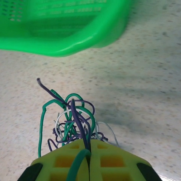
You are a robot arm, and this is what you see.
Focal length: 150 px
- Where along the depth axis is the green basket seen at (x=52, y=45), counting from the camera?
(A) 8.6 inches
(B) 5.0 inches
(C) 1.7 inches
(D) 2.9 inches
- B
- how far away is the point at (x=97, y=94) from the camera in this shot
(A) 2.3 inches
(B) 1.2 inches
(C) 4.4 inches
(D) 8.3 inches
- D
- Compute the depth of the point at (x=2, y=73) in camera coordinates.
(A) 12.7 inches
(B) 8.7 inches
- A
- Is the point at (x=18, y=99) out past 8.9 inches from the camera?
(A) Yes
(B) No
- A
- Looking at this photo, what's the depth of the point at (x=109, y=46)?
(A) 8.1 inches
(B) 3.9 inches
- A
